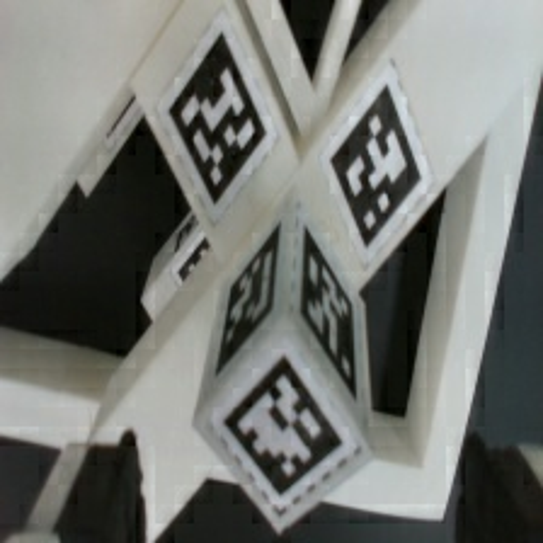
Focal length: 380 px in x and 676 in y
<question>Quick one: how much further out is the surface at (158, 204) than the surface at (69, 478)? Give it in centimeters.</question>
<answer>14.4 centimetres</answer>
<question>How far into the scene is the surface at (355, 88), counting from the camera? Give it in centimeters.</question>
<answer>11.5 centimetres</answer>
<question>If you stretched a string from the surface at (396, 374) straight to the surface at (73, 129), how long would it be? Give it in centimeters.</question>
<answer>19.8 centimetres</answer>
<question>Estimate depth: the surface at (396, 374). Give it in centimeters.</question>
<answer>24.2 centimetres</answer>
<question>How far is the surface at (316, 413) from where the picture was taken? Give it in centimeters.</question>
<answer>8.9 centimetres</answer>
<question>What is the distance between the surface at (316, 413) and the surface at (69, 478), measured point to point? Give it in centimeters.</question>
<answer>5.1 centimetres</answer>
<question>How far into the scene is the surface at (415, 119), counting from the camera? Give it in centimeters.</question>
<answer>11.8 centimetres</answer>
